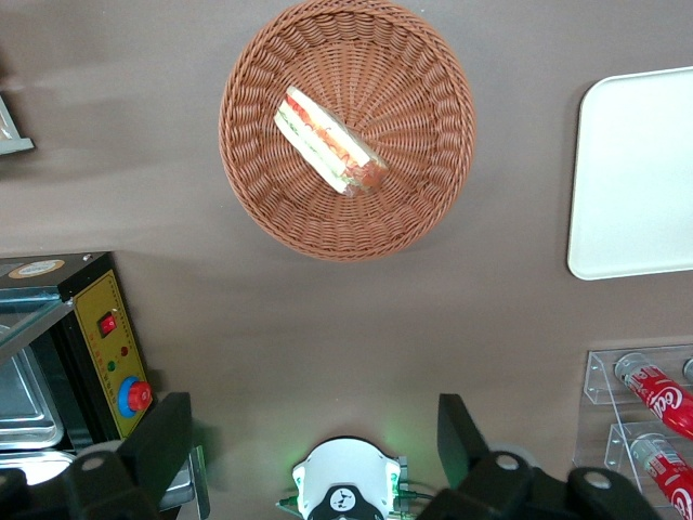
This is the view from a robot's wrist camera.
### Measure how far point 653,101 and point 46,346 are from each other. Give it in millimetres. Don't use digits.
Seven hundred eighty-nine millimetres

### Range to point 560,141, in millimetres? Don't use digits.
Five hundred twenty-eight millimetres

### Which is the more faraway one, point 238,296 or point 46,346?
Point 238,296

### At what distance from the camera does point 392,277 appear, in millimetres? Don't use digits.
Six hundred four millimetres

### Work out how far point 466,321 is from the camera's viewpoint. Give it in millimetres. Don't use digits.
Six hundred twenty-nine millimetres

